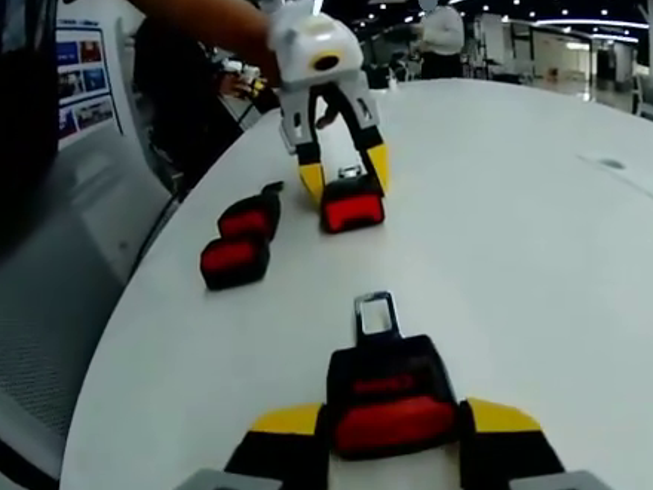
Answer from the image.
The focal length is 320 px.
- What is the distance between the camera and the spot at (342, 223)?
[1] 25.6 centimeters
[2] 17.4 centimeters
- 1
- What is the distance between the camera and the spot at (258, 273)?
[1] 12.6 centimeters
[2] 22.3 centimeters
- 2
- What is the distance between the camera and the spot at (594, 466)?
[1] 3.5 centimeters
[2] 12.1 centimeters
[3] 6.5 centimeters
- 3
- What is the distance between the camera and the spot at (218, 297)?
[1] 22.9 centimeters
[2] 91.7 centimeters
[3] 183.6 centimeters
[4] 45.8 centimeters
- 1
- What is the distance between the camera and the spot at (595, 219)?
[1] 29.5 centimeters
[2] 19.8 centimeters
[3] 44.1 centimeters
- 2
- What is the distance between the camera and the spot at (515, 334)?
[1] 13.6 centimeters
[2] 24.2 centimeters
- 1
